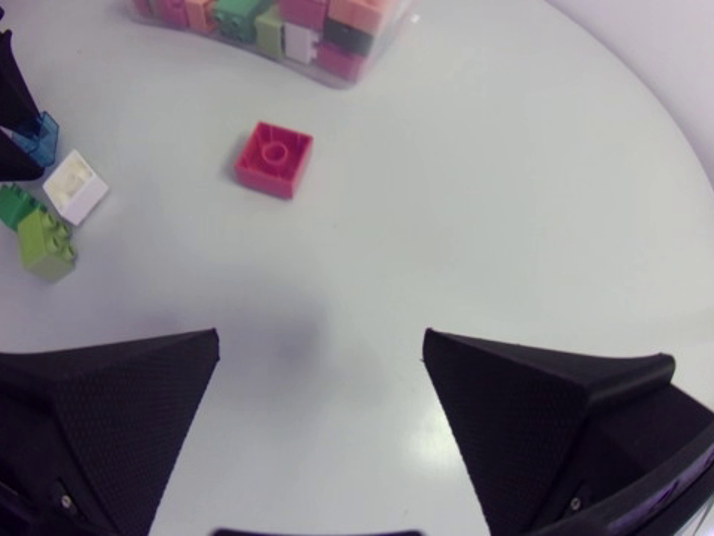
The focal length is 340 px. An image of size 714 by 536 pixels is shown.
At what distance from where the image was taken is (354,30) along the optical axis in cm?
15.9

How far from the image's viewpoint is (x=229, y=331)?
0.522ft

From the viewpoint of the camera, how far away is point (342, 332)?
0.169 metres

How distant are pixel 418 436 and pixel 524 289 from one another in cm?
10.8

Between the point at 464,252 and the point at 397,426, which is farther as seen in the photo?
the point at 464,252

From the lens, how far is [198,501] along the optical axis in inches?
5.27

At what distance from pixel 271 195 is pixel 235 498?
167 millimetres

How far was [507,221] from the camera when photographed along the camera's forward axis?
0.668 feet

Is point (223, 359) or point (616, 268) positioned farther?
point (616, 268)

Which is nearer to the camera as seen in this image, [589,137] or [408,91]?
[408,91]

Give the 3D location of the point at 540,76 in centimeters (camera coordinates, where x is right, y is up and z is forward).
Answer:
(18.4, 18.1, 25.5)

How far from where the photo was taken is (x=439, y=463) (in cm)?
16.1

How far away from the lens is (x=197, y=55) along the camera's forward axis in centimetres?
19.5

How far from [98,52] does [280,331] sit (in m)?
0.283

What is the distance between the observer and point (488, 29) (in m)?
0.261

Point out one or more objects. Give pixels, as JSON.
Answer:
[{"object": "dark-green brick", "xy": [12, 201]}]

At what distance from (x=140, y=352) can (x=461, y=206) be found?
18.6 cm

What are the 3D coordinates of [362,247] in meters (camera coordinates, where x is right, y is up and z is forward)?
(0.003, 0.011, 0.181)
